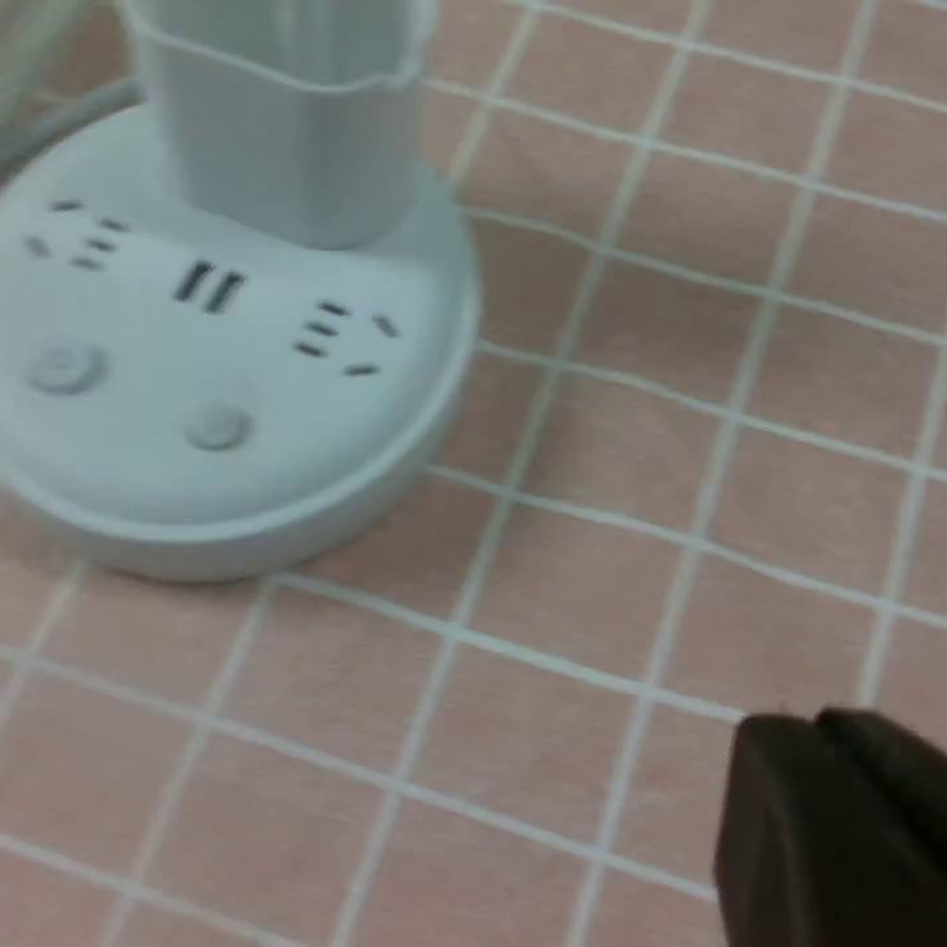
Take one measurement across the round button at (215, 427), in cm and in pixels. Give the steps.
Physical span ≈ 1.5 cm
Endpoints: (187, 427), (251, 427)
Span in the image = 251 - 187 = 64 px
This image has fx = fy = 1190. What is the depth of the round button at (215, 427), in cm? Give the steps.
Distance from the camera = focal length × physical span / span in the image = 1190 × 1.5 / 64 = 27.9 cm
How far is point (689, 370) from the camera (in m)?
0.315
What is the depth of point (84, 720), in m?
0.280
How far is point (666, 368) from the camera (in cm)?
31.5
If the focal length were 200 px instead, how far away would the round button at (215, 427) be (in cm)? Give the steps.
Distance from the camera = focal length × physical span / span in the image = 200 × 1.5 / 64 = 4.7 cm
